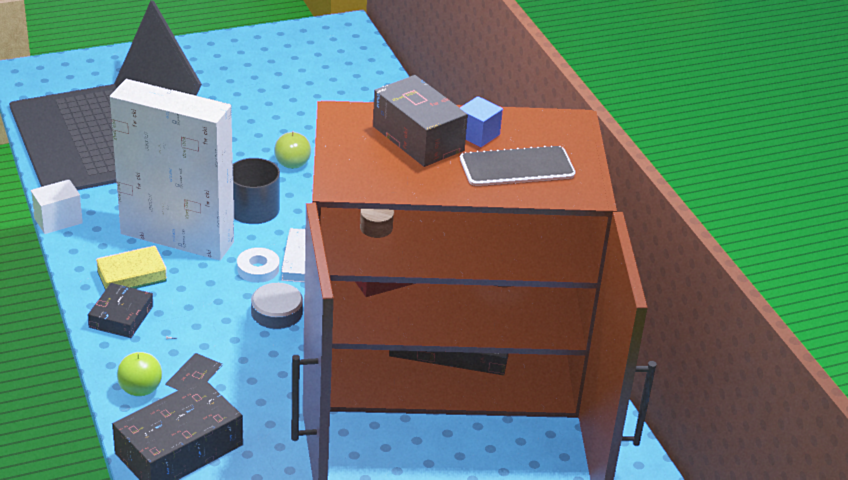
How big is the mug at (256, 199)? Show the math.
True size ≈ 12.1 cm
Endpoints: (256, 158), (256, 223)
Apparent size = 223 - 158 = 65 px
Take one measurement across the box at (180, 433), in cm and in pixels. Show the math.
True size ≈ 17.6 cm
Endpoints: (123, 462), (233, 407)
Apparent size = sqrt((233 - 123)^2 + (462 - 407)^2) = 123 px
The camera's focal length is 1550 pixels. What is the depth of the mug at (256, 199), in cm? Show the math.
Depth = focal length * true size / apparent size = 1550 * 12.1 / 65 = 288.5 cm
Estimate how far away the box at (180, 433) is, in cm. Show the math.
Depth = focal length * true size / apparent size = 1550 * 17.6 / 123 = 221.8 cm
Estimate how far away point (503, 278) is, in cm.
222.0
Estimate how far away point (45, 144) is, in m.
2.860
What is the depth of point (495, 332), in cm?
232.4
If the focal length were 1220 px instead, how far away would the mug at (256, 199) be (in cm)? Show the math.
Depth = focal length * true size / apparent size = 1220 * 12.1 / 65 = 227.1 cm
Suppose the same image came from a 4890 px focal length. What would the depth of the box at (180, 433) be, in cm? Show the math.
Depth = focal length * true size / apparent size = 4890 * 17.6 / 123 = 699.7 cm
